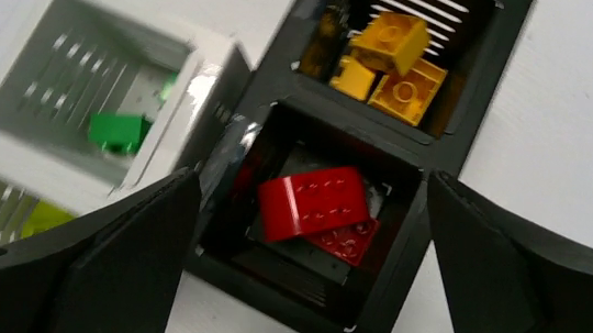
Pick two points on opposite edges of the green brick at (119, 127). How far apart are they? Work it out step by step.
Actual size ≈ 2.3 cm
Edges: (117, 150), (121, 114)
Size in pixels = √((121 - 117)² + (150 - 114)²) = 36 px
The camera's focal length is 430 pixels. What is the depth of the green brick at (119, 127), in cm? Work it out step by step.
Distance from the camera = focal length × actual size / size in pixels = 430 × 2.3 / 36 = 27.5 cm
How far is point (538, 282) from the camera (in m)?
0.073
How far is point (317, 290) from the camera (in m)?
0.225
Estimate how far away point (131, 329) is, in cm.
10.1
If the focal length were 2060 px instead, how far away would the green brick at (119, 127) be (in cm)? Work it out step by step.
Distance from the camera = focal length × actual size / size in pixels = 2060 × 2.3 / 36 = 131.6 cm
